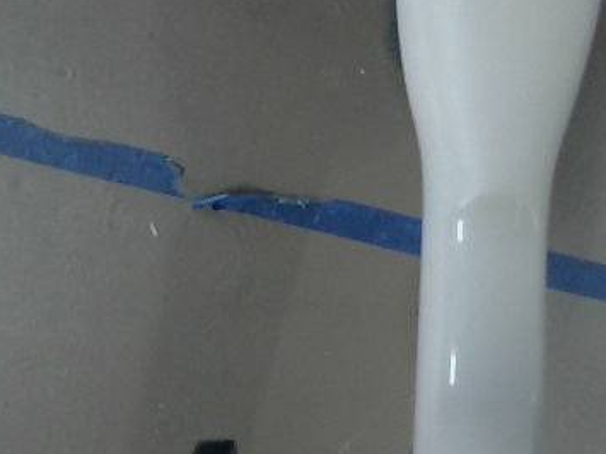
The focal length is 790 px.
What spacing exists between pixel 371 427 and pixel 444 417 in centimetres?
8.5

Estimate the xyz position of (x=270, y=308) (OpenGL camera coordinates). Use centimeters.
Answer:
(-0.8, -2.1, -21.2)

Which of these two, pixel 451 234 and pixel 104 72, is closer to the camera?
pixel 451 234

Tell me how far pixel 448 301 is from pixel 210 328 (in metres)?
0.090

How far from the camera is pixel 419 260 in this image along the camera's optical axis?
0.206m

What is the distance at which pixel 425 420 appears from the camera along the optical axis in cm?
14.3

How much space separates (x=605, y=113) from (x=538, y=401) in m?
0.084

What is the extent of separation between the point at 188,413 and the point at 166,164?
70 mm

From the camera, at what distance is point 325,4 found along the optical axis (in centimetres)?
18.5

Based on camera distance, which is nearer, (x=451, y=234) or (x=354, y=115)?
(x=451, y=234)

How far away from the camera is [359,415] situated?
22.1 centimetres

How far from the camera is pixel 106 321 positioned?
214mm

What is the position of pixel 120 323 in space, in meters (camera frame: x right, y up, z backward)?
(-0.048, -0.025, -0.214)

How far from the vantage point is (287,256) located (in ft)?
0.678

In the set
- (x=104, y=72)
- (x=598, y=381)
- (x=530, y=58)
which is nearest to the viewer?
(x=530, y=58)

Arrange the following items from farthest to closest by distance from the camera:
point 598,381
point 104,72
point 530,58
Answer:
point 598,381 > point 104,72 > point 530,58

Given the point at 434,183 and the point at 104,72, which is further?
the point at 104,72

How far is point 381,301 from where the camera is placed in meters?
0.210

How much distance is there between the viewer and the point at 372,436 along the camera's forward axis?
22.3 cm

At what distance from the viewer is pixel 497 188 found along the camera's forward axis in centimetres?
14.0

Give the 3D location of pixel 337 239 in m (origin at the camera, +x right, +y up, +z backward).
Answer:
(0.009, -0.003, -0.205)

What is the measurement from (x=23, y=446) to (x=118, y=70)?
0.108 m

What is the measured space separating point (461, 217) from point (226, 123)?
77mm
